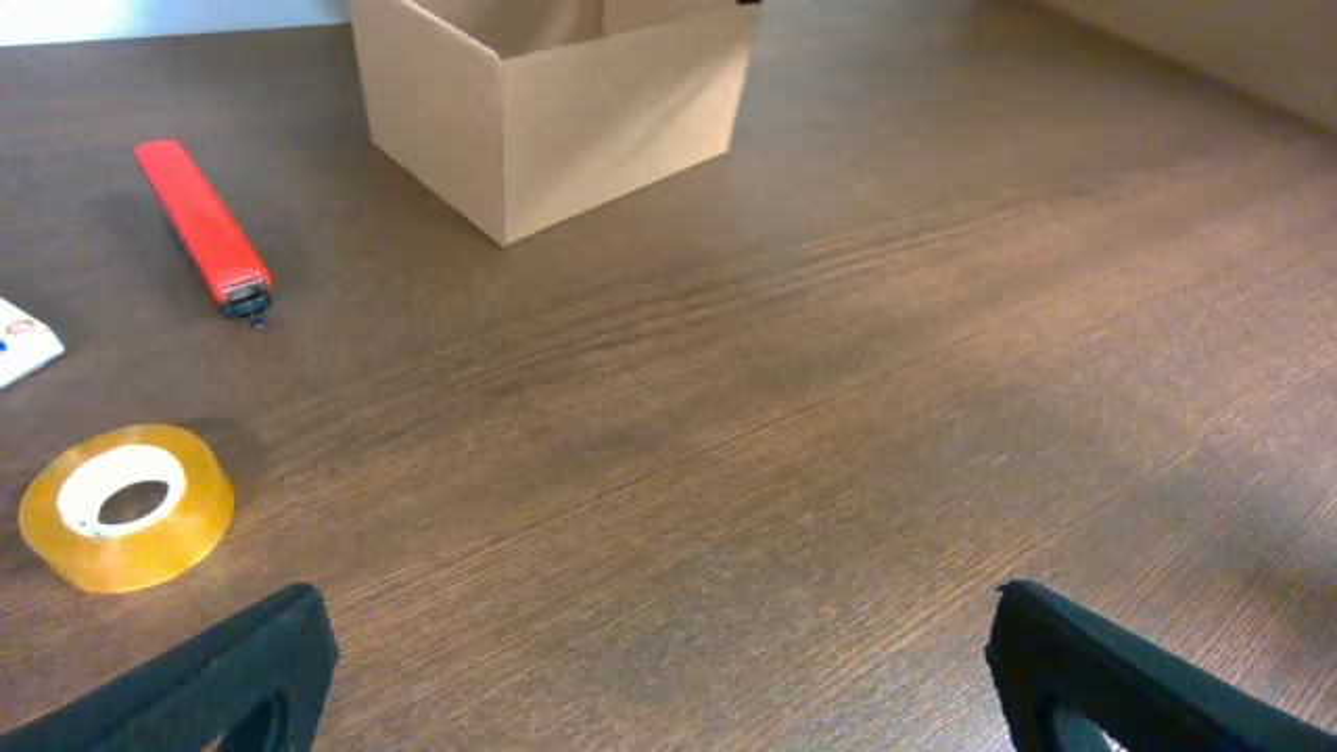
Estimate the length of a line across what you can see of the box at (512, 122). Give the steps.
True size ≈ 22.9 cm
Edges: (370, 122), (734, 122)
Size in pixels = 734 - 370 = 364 px
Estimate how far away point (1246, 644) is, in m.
0.262
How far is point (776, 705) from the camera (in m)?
0.221
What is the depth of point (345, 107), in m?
0.445
